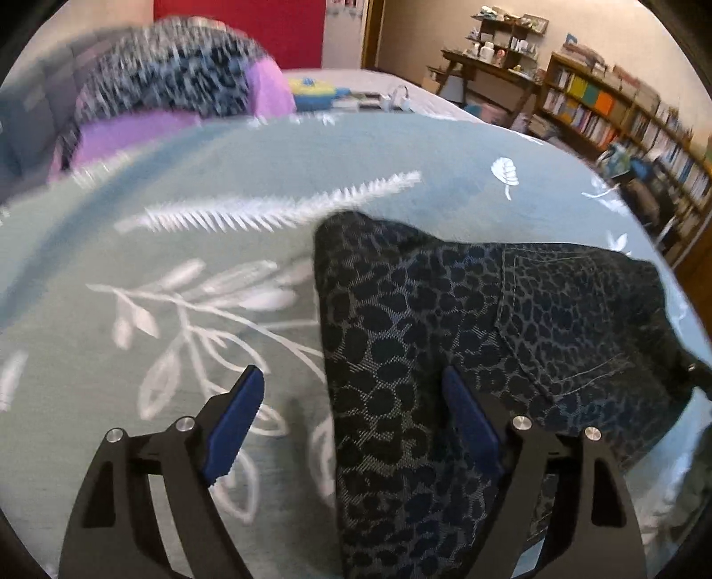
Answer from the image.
- I want to know how far the leaf-patterned bedspread at column 177, row 232 is from the leopard-print pants at column 467, row 321.
- 23.1 cm.
- From the camera's viewpoint, is the leaf-patterned bedspread at column 177, row 232 closer in than the surface at column 364, row 369? Answer yes or no.
- No.
- distance from the surface at column 337, row 358 to the surface at column 364, row 369?
- 1.4 cm.
